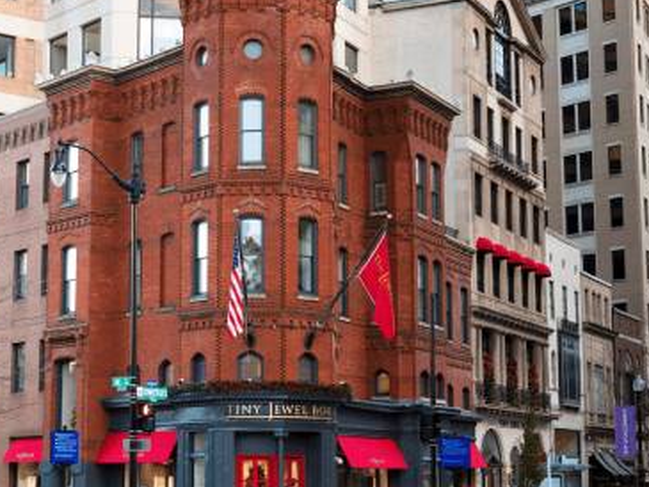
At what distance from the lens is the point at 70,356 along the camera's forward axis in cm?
4709

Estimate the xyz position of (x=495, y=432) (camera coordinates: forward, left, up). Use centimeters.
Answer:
(6027, -778, -865)

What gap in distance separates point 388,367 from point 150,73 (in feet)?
45.4

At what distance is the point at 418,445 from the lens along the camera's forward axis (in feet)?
159

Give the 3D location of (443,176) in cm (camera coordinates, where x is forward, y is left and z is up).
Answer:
(5248, -474, 267)

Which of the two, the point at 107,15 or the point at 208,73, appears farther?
the point at 107,15

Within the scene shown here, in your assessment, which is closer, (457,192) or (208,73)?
(208,73)

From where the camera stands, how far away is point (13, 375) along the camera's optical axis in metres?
52.2

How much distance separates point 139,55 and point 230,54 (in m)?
15.7

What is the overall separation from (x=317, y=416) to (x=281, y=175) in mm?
7950

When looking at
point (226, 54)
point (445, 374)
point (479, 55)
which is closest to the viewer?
point (226, 54)

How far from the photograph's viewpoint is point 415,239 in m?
49.2

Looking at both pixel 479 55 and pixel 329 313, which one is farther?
pixel 479 55

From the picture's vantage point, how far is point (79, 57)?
198 feet

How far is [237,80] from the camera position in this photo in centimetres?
4316

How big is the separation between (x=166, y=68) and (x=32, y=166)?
8.45 metres

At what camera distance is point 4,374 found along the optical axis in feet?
172

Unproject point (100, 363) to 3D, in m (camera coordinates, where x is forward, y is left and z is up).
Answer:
(46.63, 8.06, -4.32)

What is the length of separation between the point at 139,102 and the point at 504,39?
24.3m

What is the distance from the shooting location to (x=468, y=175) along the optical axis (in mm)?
59537

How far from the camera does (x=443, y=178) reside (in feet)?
172

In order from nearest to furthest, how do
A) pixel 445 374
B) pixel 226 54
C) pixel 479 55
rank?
pixel 226 54
pixel 445 374
pixel 479 55

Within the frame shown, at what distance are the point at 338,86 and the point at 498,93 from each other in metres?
18.6
